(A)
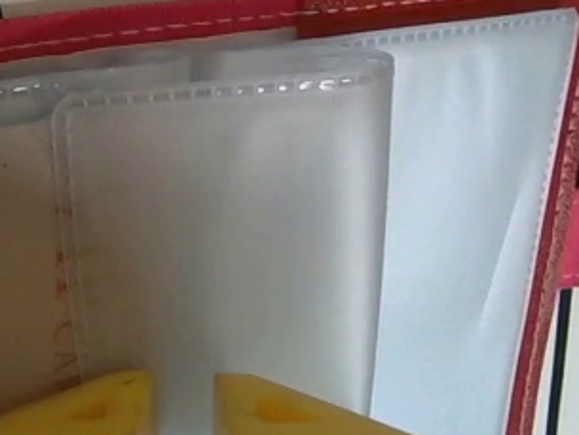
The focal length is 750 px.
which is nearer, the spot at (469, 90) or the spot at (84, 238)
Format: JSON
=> {"value": "spot at (84, 238)"}
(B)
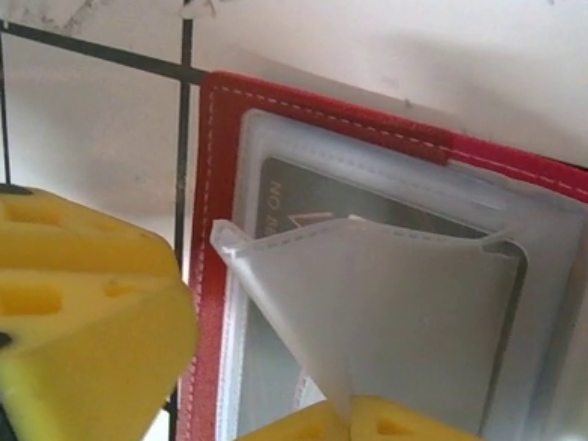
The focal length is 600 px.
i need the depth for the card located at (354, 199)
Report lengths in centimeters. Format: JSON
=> {"value_cm": 11.4}
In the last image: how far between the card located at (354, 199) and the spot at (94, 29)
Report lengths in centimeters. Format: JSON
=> {"value_cm": 10.0}
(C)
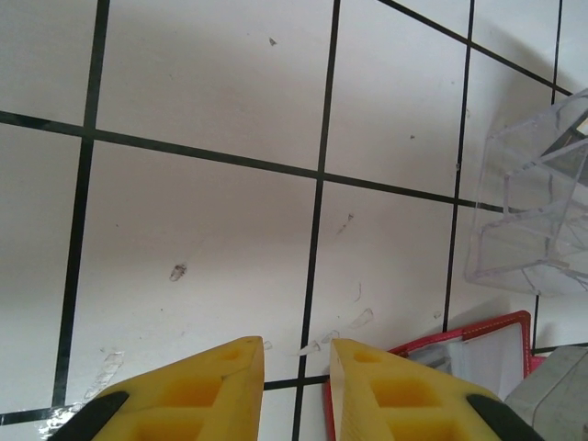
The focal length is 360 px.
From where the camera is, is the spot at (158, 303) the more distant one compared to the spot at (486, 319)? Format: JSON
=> {"value": false}
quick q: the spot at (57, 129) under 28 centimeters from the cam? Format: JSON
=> {"value": true}
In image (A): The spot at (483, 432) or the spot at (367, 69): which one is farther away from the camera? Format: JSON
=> {"value": "spot at (483, 432)"}
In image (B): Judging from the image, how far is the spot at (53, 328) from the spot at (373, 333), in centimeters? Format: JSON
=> {"value_cm": 5.2}
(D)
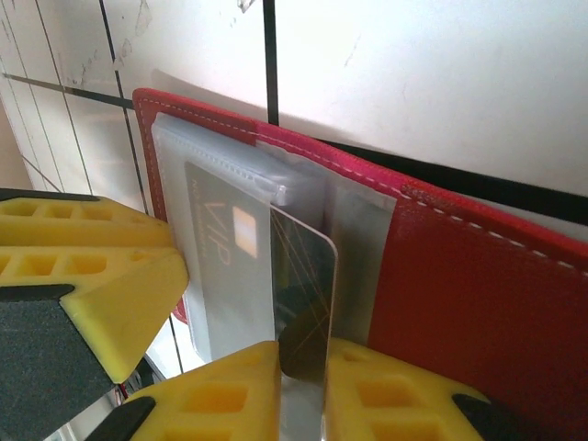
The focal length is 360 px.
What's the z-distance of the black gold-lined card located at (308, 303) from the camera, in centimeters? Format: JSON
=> {"value_cm": 7.7}
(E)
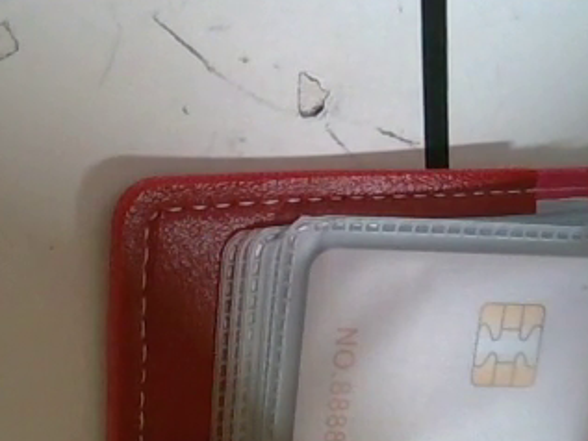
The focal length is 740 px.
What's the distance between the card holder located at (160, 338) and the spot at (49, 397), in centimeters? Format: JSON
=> {"value_cm": 1.4}
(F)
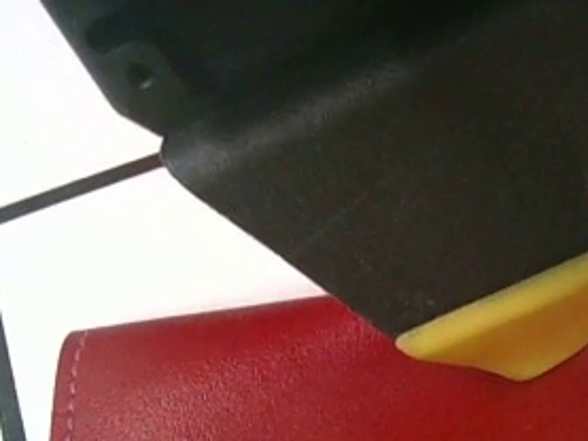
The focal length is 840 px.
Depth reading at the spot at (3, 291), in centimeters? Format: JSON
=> {"value_cm": 16.9}
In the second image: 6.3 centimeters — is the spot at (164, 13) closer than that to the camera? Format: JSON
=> {"value": false}
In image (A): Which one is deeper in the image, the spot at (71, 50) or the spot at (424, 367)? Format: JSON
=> {"value": "spot at (424, 367)"}
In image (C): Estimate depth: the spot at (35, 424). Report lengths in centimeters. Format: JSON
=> {"value_cm": 12.5}
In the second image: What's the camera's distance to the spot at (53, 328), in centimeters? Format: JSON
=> {"value_cm": 8.7}
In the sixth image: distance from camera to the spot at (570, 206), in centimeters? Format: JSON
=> {"value_cm": 9.4}
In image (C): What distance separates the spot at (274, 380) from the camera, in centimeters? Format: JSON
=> {"value_cm": 16.8}
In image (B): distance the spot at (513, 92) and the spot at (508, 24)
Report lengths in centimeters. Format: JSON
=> {"value_cm": 1.1}
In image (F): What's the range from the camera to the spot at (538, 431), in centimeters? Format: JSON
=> {"value_cm": 12.8}
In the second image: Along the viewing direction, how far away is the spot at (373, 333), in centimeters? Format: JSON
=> {"value_cm": 10.6}
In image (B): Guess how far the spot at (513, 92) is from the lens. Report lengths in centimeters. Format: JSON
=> {"value_cm": 9.3}
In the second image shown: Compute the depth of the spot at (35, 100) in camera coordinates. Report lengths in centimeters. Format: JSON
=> {"value_cm": 20.0}
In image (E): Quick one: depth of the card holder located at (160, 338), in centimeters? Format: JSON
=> {"value_cm": 8.4}
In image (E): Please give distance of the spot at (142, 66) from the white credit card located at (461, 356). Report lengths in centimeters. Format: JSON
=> {"value_cm": 5.3}
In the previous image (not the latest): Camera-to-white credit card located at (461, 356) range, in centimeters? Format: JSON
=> {"value_cm": 9.4}
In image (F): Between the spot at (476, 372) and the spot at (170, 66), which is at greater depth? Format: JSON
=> {"value": "spot at (476, 372)"}
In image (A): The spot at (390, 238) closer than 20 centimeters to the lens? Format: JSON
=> {"value": true}
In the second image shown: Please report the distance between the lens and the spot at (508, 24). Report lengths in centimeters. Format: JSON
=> {"value_cm": 9.2}
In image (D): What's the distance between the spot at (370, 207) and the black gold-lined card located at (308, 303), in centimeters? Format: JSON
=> {"value_cm": 2.4}
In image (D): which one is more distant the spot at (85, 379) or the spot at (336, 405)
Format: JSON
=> {"value": "spot at (85, 379)"}
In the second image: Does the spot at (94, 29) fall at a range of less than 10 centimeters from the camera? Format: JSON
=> {"value": false}
